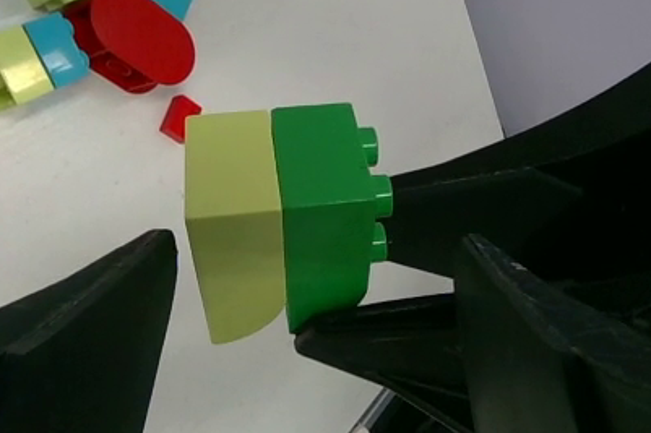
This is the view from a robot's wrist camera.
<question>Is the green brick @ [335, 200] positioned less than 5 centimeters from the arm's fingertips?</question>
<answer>yep</answer>
